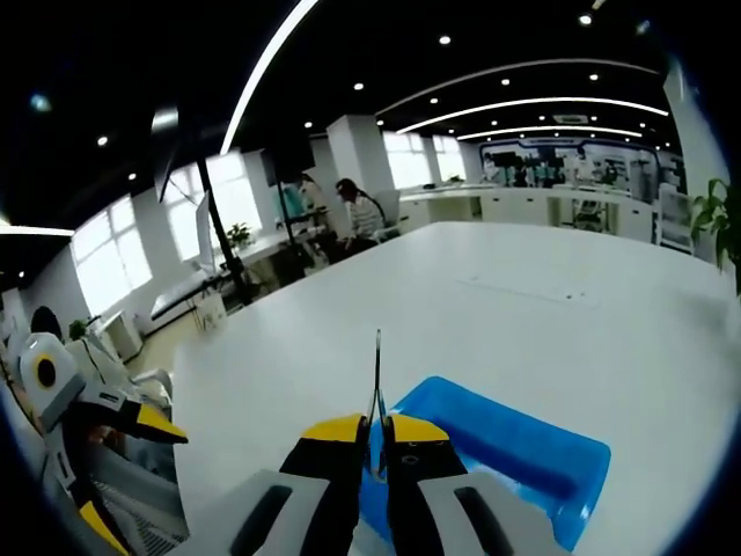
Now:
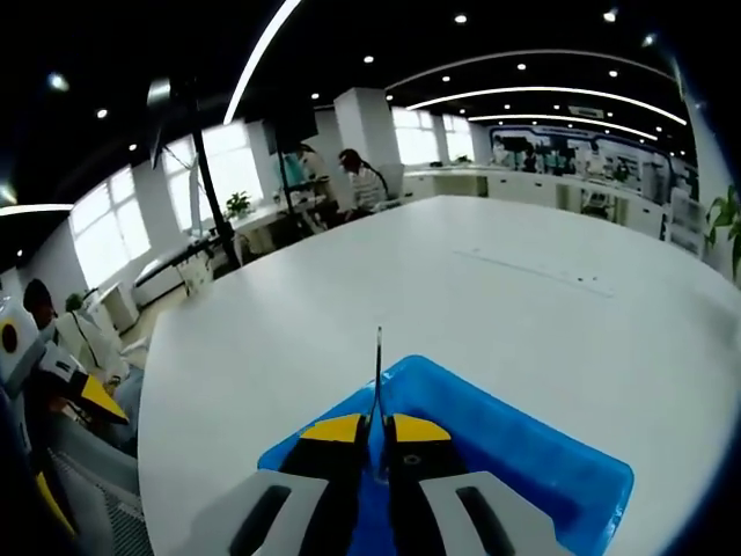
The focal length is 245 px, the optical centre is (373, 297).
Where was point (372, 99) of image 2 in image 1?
[363, 125]
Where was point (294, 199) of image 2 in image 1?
[295, 230]
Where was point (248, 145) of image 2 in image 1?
[245, 175]
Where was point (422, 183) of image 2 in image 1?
[417, 207]
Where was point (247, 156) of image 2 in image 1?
[244, 187]
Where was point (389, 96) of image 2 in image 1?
[380, 121]
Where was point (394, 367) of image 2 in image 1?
[416, 389]
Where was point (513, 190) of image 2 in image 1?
[506, 208]
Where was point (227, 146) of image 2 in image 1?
[225, 177]
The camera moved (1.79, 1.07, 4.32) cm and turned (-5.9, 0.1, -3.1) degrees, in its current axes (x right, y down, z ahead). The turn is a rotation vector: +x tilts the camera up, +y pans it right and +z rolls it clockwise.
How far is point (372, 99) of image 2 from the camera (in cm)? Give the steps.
Match in image 1: (363, 125)
Lens distortion: too large to triangulate
Depth by eye ≈ 311.7 cm
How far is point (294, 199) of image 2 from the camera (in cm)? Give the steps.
Match in image 1: (295, 230)
Lens distortion: too large to triangulate
Depth by eye ≈ 203.1 cm
